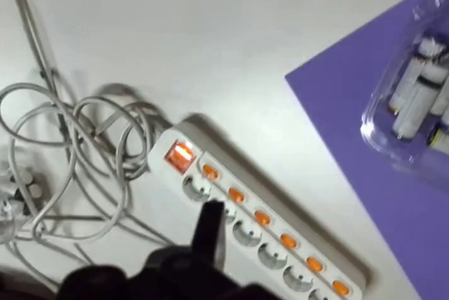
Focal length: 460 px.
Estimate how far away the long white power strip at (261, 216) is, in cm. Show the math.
Physical span ≈ 8.2 cm
Opposite edges: (236, 244), (279, 198)
Span in the image = √((279 - 236)² + (244 - 198)²) = 63 px
Depth = focal length · physical span / span in the image = 460 · 8.2 / 63 = 59.9 cm
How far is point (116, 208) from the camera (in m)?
0.683
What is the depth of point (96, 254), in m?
0.732
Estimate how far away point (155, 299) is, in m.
0.111
